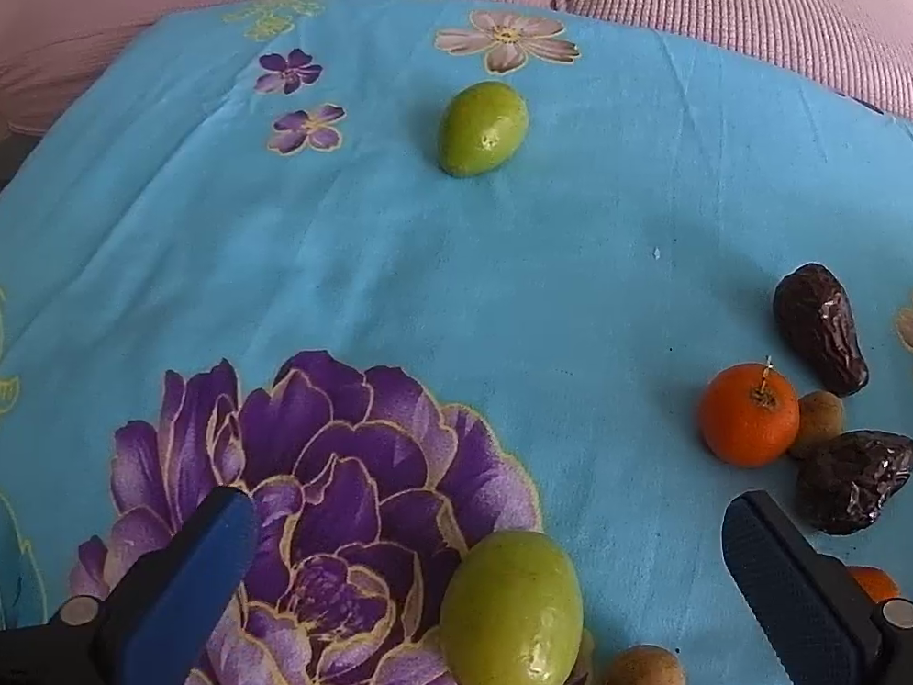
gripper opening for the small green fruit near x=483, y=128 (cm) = 4.0
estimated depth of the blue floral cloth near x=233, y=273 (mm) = 217
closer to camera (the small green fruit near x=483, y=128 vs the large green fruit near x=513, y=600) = large green fruit
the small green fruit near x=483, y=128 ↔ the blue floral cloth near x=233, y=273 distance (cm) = 12.5
